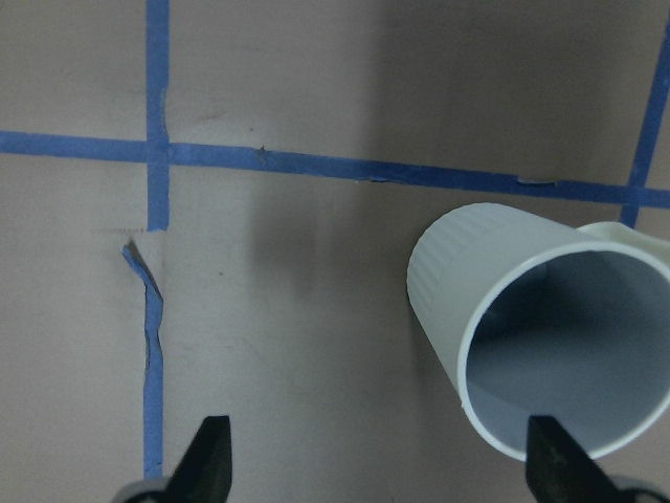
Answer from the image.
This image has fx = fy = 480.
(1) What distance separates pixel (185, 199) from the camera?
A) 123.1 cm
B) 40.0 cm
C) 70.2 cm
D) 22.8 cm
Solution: D
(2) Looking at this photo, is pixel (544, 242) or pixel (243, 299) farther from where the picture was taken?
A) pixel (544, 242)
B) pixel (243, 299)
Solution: B
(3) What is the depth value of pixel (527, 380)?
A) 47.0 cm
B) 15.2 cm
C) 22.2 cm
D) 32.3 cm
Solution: C
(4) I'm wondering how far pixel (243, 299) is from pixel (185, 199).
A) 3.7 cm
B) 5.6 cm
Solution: B
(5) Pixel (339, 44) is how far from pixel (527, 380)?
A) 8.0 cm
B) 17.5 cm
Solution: B
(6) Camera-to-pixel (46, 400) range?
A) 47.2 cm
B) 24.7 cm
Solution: B
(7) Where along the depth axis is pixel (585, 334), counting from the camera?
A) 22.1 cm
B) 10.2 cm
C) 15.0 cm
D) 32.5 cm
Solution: A
